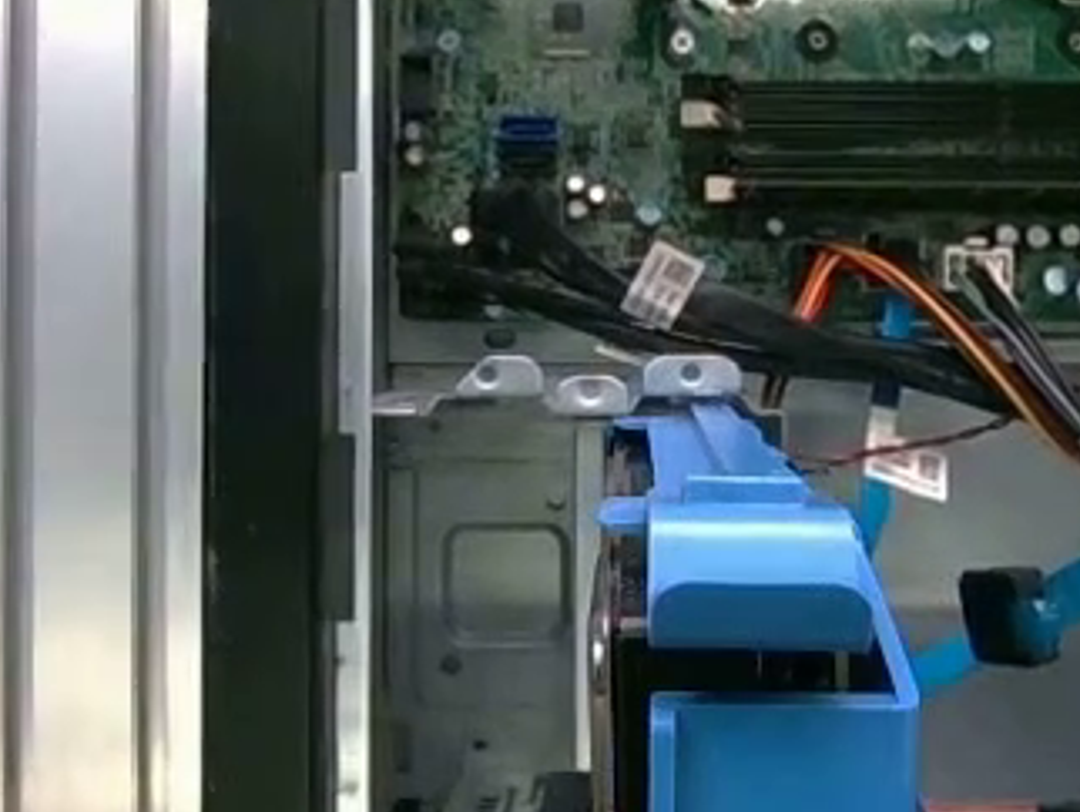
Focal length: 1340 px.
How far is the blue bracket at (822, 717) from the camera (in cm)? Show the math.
Physical span ~ 2.2 cm
Opposite edges: (650, 732), (917, 709)
Span in the image = sqrt((917 - 650)**2 + (732 - 709)**2) = 268 px
Depth = focal length * physical span / span in the image = 1340 * 2.2 / 268 = 11.0 cm
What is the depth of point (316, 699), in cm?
22.1
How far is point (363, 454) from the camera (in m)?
0.228
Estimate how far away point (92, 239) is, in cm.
39.8
